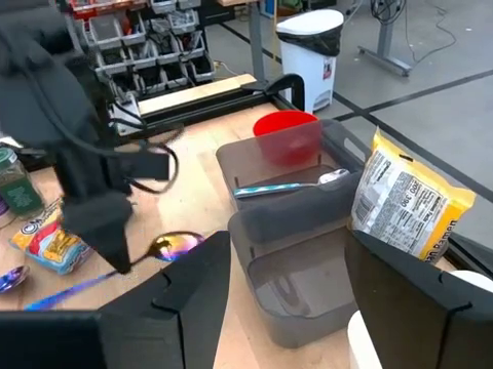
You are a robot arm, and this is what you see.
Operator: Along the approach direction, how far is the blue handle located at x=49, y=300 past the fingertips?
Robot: About 0.232 meters.
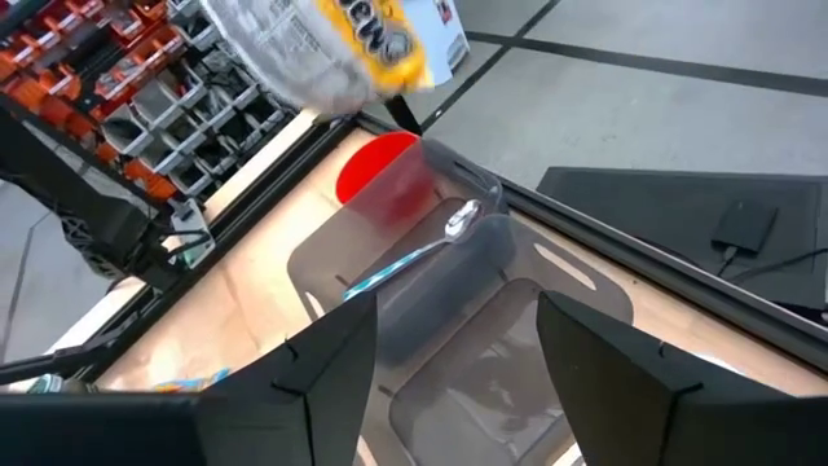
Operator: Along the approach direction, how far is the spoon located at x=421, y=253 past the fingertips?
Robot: About 0.307 meters.
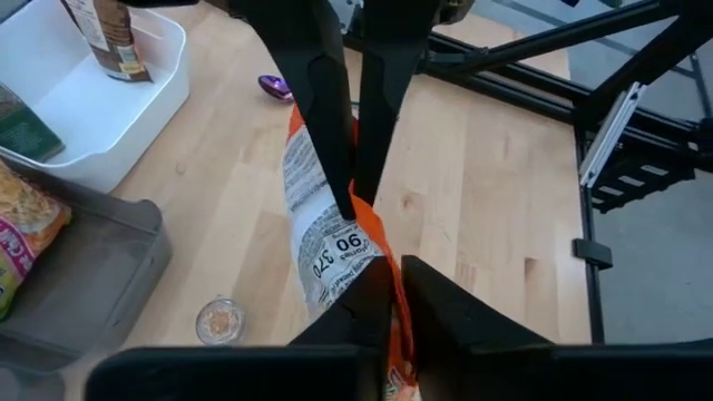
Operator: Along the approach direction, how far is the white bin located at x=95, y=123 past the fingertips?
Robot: About 0.304 meters.
